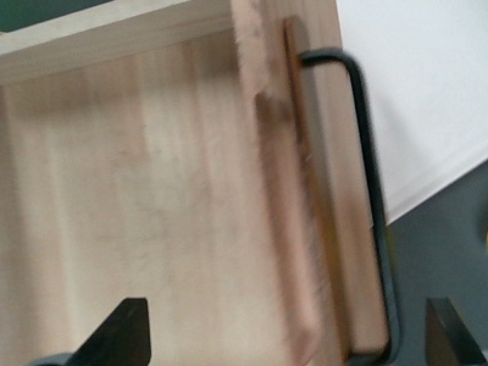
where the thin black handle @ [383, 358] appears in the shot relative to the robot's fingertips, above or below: below
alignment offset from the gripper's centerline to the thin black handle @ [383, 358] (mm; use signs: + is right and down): (+47, +69)
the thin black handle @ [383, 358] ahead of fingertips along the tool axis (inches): 3.2
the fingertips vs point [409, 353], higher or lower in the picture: higher
